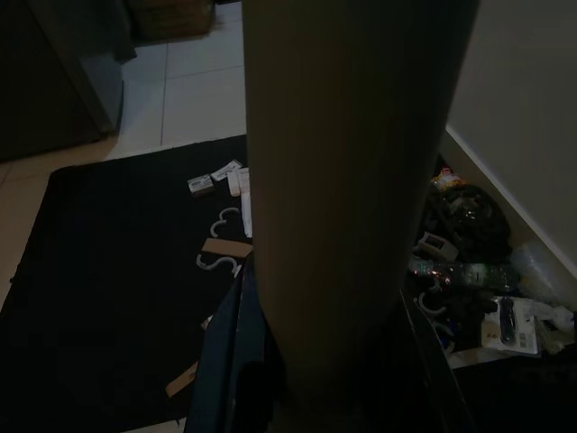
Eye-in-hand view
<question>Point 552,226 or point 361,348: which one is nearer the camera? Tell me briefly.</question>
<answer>Comparing point 552,226 with point 361,348, the nearer to the camera is point 361,348.</answer>
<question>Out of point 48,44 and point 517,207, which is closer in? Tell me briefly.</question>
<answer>For point 48,44 versus point 517,207, closer to the camera is point 517,207.</answer>
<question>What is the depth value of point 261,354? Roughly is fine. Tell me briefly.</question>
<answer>In camera coordinates, point 261,354 has a depth of 62 mm.</answer>
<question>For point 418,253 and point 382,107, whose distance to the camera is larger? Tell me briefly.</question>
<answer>Given point 418,253 and point 382,107, the farther one from the lens is point 418,253.</answer>
